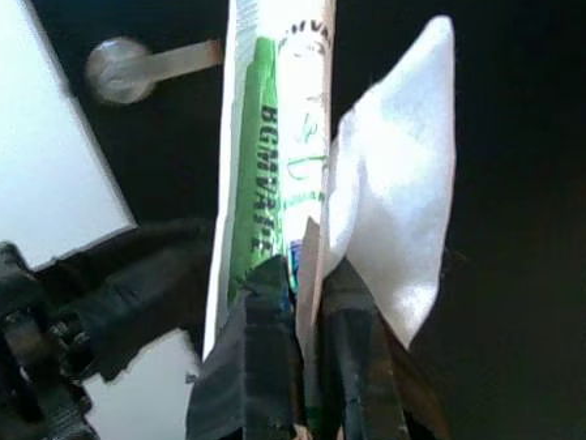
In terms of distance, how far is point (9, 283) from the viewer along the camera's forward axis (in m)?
0.142

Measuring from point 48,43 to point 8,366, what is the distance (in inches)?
18.08

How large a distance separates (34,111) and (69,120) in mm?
38

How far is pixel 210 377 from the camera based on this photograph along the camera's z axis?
0.074 m

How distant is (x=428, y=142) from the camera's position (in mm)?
99

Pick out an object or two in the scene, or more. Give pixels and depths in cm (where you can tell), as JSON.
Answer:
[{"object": "wrapper", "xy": [273, 127]}, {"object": "white tissue", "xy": [393, 180], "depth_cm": 9.9}]

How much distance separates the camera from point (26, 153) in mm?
567

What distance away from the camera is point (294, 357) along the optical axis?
0.074 m

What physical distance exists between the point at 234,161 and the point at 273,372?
5.9cm

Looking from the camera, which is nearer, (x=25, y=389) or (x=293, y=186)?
(x=293, y=186)

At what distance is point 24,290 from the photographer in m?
0.142

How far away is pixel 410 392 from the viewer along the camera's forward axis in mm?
70

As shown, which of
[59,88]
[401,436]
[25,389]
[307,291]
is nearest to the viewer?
[401,436]

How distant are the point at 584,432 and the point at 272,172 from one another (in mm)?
953

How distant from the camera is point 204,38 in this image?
1.702 ft

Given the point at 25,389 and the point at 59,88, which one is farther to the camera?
the point at 59,88

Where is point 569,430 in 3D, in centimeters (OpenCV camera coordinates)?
(42.7, 32.6, 86.6)

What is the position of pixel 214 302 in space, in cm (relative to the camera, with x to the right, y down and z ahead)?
(-1.7, 1.8, 11.3)
